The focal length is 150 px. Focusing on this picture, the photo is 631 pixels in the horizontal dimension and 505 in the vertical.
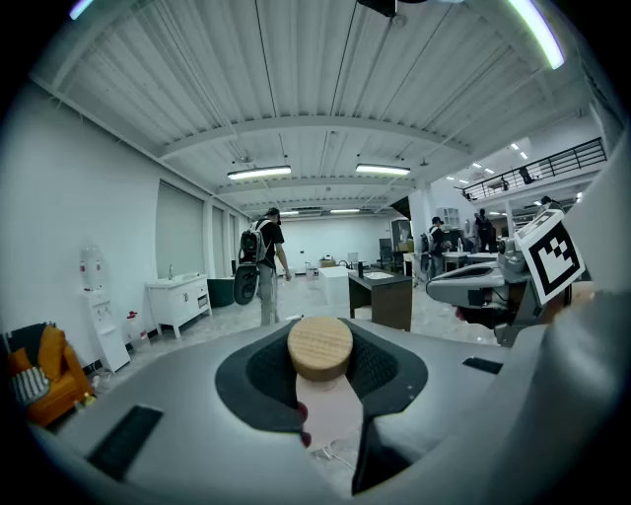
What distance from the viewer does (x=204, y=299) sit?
237.0 centimetres

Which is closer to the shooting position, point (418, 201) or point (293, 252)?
point (418, 201)

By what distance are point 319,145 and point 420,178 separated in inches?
122.05

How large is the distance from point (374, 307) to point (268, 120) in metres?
2.630

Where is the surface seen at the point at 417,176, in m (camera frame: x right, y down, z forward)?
(2.954, -2.061, 3.588)

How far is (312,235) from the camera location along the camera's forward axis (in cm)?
554.1

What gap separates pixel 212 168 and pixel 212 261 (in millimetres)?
2367

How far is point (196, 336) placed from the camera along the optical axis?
1.637m

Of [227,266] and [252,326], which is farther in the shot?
[227,266]

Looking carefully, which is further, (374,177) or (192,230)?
(374,177)

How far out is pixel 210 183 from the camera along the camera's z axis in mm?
3108

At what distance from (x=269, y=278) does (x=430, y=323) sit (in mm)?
2290

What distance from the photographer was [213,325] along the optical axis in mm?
2039

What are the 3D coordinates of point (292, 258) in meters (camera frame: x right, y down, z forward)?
(-0.888, 0.456, 5.513)

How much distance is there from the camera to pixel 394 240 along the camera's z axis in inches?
209.16

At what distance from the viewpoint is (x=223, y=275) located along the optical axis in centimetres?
428.4

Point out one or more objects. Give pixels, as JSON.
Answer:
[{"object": "round wooden lid", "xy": [320, 348]}]

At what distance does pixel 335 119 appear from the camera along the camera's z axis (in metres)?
1.670
